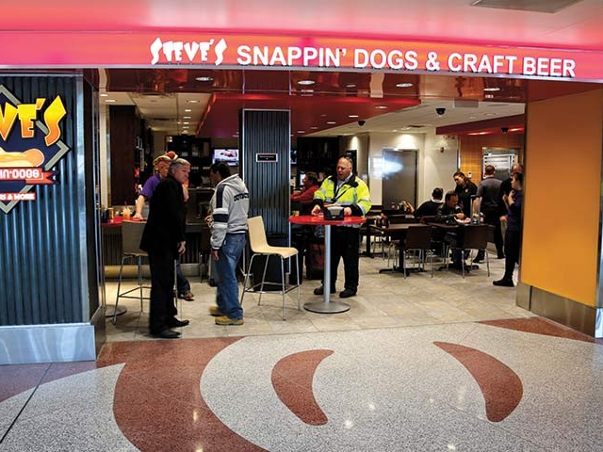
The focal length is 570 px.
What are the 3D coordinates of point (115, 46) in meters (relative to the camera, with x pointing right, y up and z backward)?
(-1.40, 1.35, -4.20)

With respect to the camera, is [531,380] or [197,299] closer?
[531,380]

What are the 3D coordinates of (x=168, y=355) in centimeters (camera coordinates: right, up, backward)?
(-112, -109, -473)

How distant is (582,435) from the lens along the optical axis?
3.42m

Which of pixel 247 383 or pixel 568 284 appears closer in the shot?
pixel 247 383

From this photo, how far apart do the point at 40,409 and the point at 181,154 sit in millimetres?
13613

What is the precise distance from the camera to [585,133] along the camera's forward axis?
5520mm

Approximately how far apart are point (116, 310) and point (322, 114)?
459cm

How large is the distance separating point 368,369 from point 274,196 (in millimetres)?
3430

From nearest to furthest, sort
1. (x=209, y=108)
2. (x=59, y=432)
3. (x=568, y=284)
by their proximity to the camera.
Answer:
(x=59, y=432), (x=568, y=284), (x=209, y=108)

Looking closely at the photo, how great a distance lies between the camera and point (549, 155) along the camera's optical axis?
599 cm

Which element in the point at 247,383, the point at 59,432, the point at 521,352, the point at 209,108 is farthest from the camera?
the point at 209,108

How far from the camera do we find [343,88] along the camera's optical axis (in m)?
5.22

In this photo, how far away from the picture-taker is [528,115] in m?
6.33

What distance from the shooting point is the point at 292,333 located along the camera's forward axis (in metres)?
5.35

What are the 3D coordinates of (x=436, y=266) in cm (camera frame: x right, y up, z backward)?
(217, -66, -918)

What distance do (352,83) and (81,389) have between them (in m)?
3.31

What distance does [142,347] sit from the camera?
4.93 m

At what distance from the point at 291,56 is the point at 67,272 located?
2492 millimetres

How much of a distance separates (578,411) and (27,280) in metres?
4.16

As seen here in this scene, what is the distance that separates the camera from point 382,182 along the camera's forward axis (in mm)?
16338

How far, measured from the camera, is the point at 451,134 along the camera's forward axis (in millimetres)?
14401
